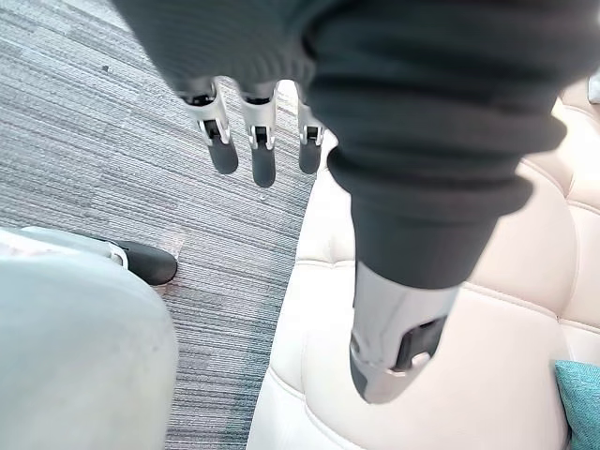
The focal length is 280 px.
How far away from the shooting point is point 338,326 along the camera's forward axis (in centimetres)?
36.6

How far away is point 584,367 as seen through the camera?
0.336 meters

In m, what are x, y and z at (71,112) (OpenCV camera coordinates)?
(-0.415, -0.210, 0.503)

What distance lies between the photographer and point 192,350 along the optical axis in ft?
1.762

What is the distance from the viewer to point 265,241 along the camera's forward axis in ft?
2.038

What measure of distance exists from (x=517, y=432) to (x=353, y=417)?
162 millimetres

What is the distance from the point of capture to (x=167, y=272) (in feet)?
1.695

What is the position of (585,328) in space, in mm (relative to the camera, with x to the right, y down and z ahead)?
(363, 126, 368)

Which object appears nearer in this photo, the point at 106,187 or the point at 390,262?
the point at 390,262

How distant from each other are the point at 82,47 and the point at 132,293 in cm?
61.4

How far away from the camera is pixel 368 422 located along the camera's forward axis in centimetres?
28.9

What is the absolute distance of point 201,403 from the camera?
0.531m

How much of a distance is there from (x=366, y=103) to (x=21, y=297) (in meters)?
0.151

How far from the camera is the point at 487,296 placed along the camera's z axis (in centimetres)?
30.3

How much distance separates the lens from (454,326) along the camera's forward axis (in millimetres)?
288

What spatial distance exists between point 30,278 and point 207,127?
10.2 cm

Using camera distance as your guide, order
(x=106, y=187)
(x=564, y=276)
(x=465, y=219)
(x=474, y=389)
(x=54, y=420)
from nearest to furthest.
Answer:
(x=465, y=219)
(x=54, y=420)
(x=474, y=389)
(x=564, y=276)
(x=106, y=187)

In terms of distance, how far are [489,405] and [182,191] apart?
570 mm

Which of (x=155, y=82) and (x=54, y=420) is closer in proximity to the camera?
(x=54, y=420)

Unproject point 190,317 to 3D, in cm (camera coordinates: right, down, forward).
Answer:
(-22.2, 16.2, 54.3)

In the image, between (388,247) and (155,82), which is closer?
(388,247)

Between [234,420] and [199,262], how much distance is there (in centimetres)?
31.5

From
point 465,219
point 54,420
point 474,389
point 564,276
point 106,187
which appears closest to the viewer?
point 465,219
